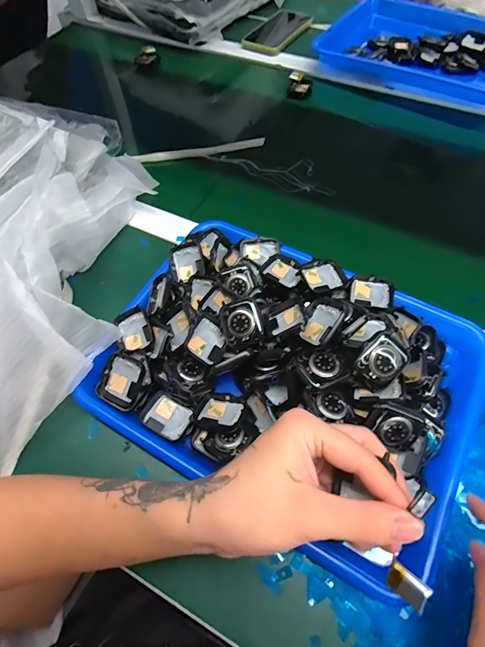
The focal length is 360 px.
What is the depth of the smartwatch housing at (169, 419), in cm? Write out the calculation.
Edge pixels: (146, 404), (187, 430)
Physical size ~ 4.3 cm
Size in pixels = sqrt((187 - 146)**2 + (430 - 404)**2) = 49 px
Distance = focal length * physical size / size in pixels = 360 * 4.3 / 49 = 31.6 cm
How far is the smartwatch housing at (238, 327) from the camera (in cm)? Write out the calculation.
Edge pixels: (231, 302), (248, 347)
Physical size ~ 4.3 cm
Size in pixels = sqrt((248 - 231)**2 + (347 - 302)**2) = 48 px
Distance = focal length * physical size / size in pixels = 360 * 4.3 / 48 = 32.2 cm
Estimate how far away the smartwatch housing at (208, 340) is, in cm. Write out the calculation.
Edge pixels: (217, 325), (197, 360)
Physical size ~ 3.7 cm
Size in pixels = sqrt((217 - 197)**2 + (360 - 325)**2) = 40 px
Distance = focal length * physical size / size in pixels = 360 * 3.7 / 40 = 33.3 cm
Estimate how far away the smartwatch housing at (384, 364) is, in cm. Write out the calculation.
Edge pixels: (397, 343), (362, 381)
Physical size ~ 4.2 cm
Size in pixels = sqrt((397 - 362)**2 + (381 - 343)**2) = 52 px
Distance = focal length * physical size / size in pixels = 360 * 4.2 / 52 = 29.1 cm
